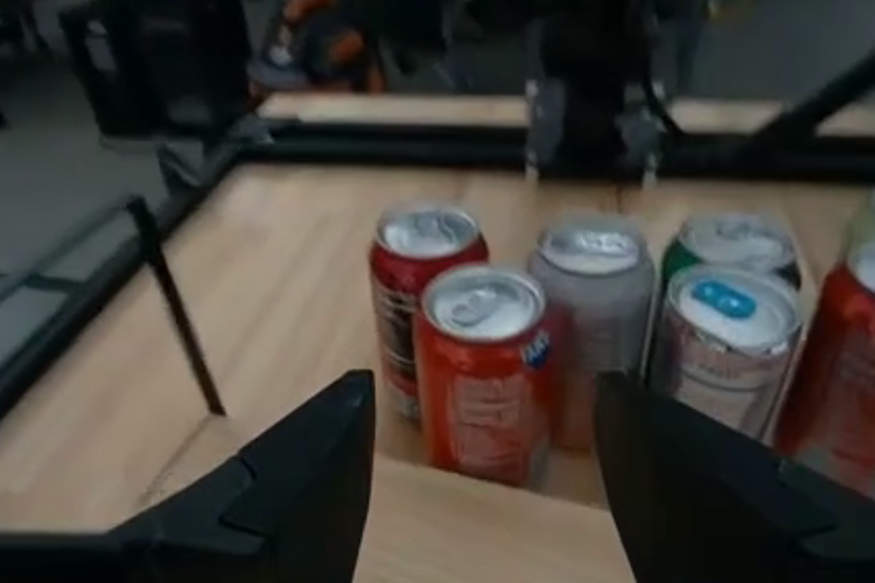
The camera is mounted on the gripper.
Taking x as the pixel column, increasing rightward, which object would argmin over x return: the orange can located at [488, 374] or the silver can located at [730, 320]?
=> The orange can
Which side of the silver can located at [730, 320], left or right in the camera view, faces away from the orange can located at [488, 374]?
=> Right
